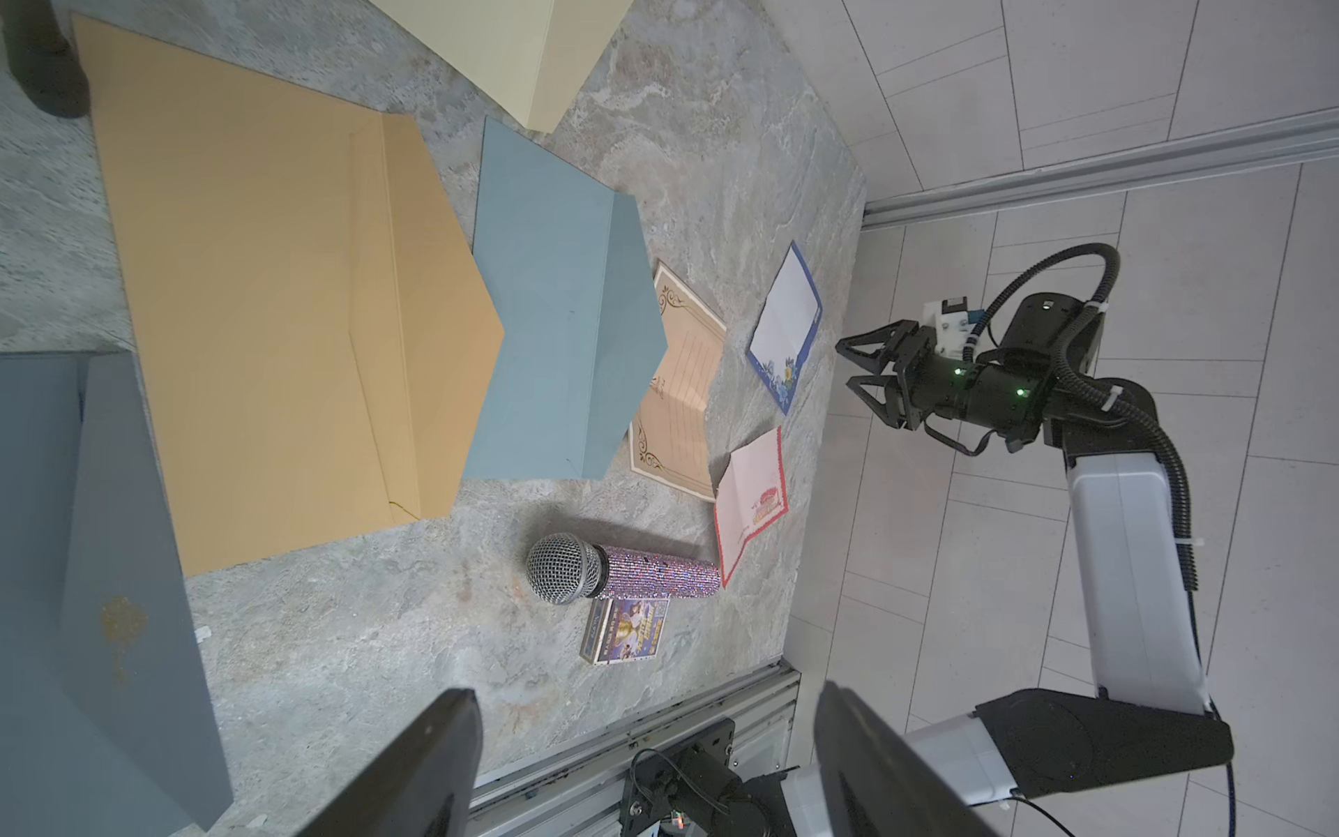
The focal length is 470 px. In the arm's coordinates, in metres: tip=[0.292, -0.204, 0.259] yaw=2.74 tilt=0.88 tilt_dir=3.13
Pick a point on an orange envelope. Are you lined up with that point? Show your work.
Orange envelope: at (318, 329)
Where the gripper would land if it went straight down: (319, 487)
Gap right in the picture ≈ 0.008 m
Gap up in the picture ≈ 0.079 m
Picture right, in the arm's axes = (cos(yaw), sin(yaw)) = (cos(2.74), sin(2.74)) = (-0.920, 0.391)
Picture up, in the arm's axes = (-sin(yaw), cos(yaw)) = (-0.391, -0.920)
Move = gap right × picture right + gap up × picture up = 0.008 × (-0.920, 0.391) + 0.079 × (-0.391, -0.920) = (-0.038, -0.070) m
New position = tip + move = (0.292, -0.204) + (-0.038, -0.070) = (0.254, -0.274) m
Length of the move = √((-0.038)² + (-0.070)²) = 0.080 m
Lined up (within 0.02 m)? 0.080 ≥ 0.02, so no
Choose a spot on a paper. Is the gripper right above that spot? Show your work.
Paper: at (667, 434)
Where the gripper would land if it went straight down: (319, 487)
Gap right in the picture ≈ 0.267 m
Gap up in the picture ≈ -0.003 m
Picture right, in the arm's axes = (cos(yaw), sin(yaw)) = (cos(2.74), sin(2.74)) = (-0.920, 0.391)
Picture up, in the arm's axes = (-sin(yaw), cos(yaw)) = (-0.391, -0.920)
Move = gap right × picture right + gap up × picture up = 0.267 × (-0.920, 0.391) + (-0.003) × (-0.391, -0.920) = (-0.244, 0.107) m
New position = tip + move = (0.292, -0.204) + (-0.244, 0.107) = (0.048, -0.097) m
Length of the move = √((-0.244)² + 0.107²) = 0.266 m
Lined up (within 0.02 m)? 0.266 ≥ 0.02, so no
